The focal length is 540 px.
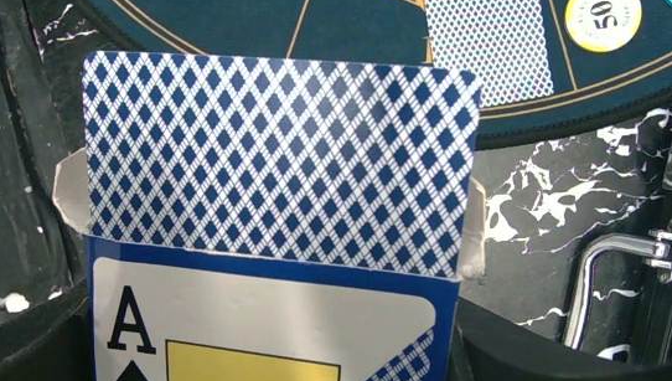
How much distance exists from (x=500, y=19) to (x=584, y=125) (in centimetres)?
7.7

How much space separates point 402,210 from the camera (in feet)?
0.27

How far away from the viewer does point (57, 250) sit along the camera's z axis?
32.6 centimetres

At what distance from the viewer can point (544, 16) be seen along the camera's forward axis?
1.040ft

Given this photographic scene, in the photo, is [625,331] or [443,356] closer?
[443,356]

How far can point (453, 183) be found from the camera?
81 millimetres

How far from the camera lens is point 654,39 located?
0.32 metres

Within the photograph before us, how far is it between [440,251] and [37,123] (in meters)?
0.32

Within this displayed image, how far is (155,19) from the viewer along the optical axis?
0.31 metres

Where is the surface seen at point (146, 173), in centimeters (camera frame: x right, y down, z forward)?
(-3.1, -0.3, 8.5)

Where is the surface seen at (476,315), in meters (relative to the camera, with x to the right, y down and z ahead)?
(0.024, 0.022, 0.098)

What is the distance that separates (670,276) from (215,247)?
0.948 ft

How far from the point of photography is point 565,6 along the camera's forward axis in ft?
1.04

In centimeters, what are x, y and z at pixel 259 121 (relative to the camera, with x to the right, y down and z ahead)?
(-1.2, -1.1, 8.3)

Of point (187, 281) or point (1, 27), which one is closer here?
point (187, 281)

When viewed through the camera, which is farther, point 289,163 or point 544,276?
point 544,276

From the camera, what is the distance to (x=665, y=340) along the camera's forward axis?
11.91 inches

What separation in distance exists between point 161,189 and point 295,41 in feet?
0.80

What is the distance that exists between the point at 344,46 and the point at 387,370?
0.25 meters

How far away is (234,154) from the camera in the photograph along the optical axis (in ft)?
0.27

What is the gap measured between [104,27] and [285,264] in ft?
0.92
